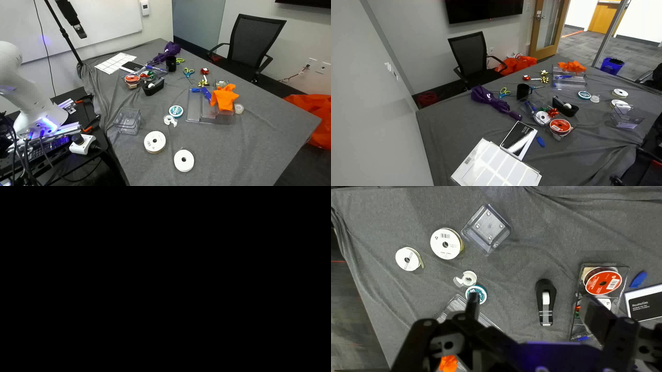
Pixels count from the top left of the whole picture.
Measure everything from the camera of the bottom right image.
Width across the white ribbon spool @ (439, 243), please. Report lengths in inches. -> 4.1 inches
